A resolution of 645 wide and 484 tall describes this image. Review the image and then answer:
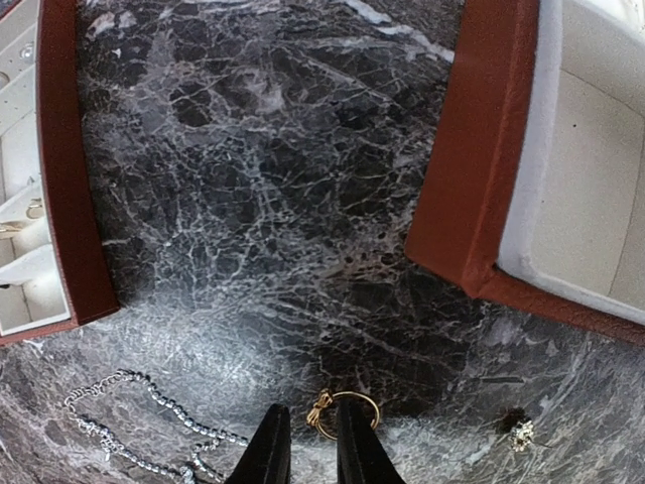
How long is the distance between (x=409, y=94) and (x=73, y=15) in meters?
0.155

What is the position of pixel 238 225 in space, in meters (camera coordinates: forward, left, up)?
(0.110, 0.024, 0.006)

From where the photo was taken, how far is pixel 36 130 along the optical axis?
92 mm

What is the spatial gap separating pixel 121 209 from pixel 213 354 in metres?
0.063

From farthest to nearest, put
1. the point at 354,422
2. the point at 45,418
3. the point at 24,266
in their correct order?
1. the point at 45,418
2. the point at 24,266
3. the point at 354,422

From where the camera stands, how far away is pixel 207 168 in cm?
11.0

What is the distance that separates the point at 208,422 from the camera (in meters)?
0.115

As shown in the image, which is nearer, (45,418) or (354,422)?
(354,422)

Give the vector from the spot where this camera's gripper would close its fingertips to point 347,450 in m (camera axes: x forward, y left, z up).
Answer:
(-0.025, -0.007, 0.005)

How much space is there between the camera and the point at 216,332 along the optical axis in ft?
0.369

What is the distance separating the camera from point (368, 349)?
0.108 meters

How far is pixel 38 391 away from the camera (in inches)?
4.93

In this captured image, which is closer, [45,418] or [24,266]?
[24,266]

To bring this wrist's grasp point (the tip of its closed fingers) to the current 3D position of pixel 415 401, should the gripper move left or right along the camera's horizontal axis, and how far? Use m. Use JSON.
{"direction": "right", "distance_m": 0.035}

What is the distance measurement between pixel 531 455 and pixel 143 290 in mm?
167

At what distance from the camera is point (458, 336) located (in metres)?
0.105

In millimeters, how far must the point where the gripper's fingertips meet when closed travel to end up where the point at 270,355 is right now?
27

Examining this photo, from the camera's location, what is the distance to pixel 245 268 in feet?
0.362

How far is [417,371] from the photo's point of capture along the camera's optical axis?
106mm

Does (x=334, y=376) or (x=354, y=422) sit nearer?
(x=354, y=422)

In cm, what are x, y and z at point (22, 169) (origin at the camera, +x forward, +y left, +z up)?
(11.5, 13.1, 3.3)

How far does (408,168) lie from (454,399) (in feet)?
0.264

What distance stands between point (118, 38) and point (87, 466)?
20.3 cm

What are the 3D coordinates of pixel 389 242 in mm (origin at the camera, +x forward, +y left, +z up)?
(105, -24, 0)

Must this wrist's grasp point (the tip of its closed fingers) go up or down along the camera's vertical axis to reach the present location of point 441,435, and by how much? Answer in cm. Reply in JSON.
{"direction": "down", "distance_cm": 1.8}

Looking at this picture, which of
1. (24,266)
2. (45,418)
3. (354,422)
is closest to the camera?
(354,422)

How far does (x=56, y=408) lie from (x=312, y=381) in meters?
0.132
